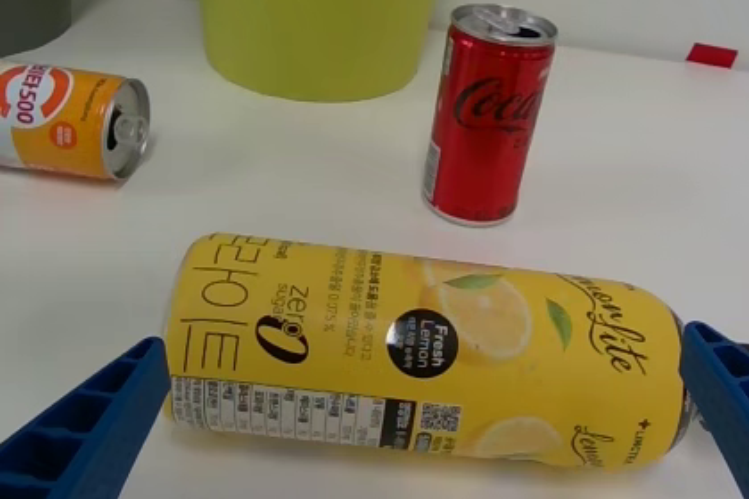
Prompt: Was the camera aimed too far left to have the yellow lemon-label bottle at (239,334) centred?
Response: no

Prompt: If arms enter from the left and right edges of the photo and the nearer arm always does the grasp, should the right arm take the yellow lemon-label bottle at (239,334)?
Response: no

